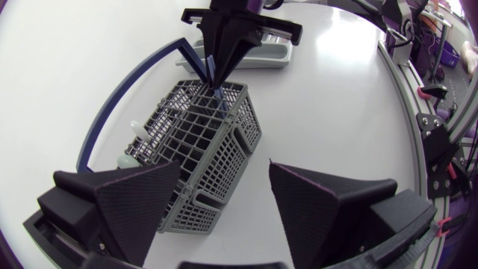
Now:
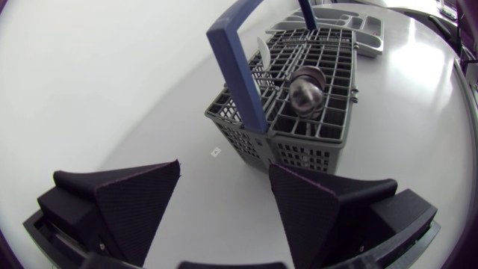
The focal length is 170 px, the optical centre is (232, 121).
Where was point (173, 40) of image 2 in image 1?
[96, 90]
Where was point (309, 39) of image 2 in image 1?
[198, 87]
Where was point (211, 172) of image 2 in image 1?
hidden
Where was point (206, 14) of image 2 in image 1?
[122, 54]
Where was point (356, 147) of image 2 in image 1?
[263, 170]
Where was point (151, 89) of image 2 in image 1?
hidden
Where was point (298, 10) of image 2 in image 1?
hidden
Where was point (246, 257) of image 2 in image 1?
out of view
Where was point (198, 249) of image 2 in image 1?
out of view
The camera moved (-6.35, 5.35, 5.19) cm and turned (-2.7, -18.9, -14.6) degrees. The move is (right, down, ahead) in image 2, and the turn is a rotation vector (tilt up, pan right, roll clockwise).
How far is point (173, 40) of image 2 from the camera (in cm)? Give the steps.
Same point in image 1: (96, 90)
Lens distortion: too large to triangulate
Estimated depth ~ 54.5 cm
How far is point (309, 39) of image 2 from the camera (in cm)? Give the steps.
Same point in image 1: (198, 87)
Lens distortion: too large to triangulate
Estimated depth ~ 20.7 cm
